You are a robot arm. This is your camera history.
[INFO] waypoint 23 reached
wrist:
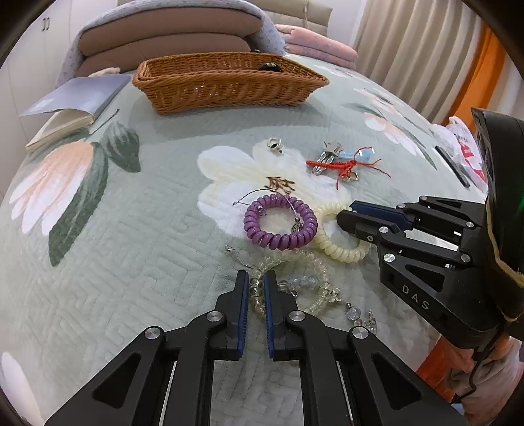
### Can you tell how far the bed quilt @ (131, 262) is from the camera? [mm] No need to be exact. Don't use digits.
one hundred fifteen millimetres

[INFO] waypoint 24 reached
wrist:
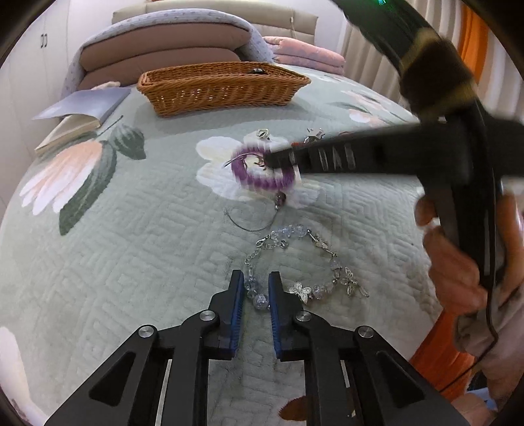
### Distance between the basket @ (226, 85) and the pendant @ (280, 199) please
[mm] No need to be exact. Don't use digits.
two hundred five millimetres

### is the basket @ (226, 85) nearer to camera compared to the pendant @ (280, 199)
no

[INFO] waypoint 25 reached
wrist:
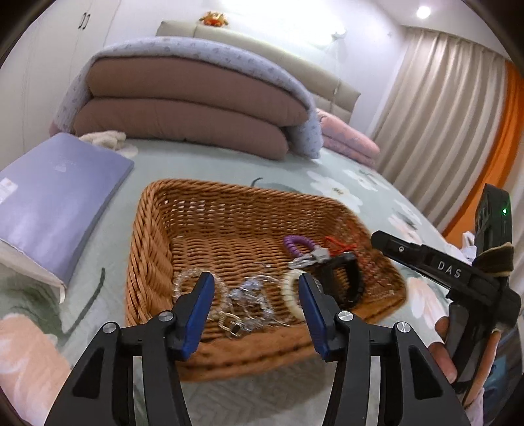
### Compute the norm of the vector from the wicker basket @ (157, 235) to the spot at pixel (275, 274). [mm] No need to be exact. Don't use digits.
one hundred twenty-six millimetres

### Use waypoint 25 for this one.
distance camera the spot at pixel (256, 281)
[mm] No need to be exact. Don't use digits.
one hundred eighty-four millimetres

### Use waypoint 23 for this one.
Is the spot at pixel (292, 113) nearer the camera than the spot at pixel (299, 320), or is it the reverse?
the spot at pixel (299, 320)

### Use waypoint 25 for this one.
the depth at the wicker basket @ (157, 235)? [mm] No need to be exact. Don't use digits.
one hundred sixty-three millimetres

